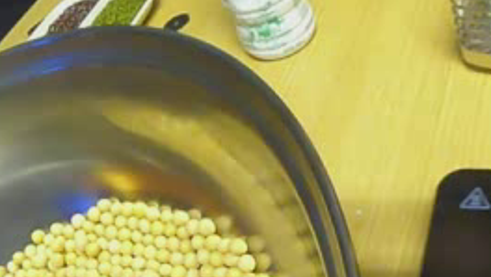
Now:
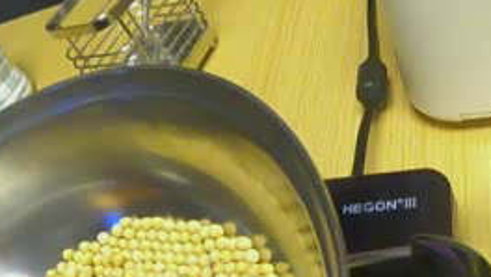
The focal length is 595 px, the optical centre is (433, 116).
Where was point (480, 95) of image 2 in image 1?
out of view
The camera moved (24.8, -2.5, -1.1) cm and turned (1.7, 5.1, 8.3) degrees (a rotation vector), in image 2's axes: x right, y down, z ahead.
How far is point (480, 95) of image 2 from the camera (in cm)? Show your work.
Match in image 1: out of view, so can't triangulate
Estimated depth ≈ 32.3 cm
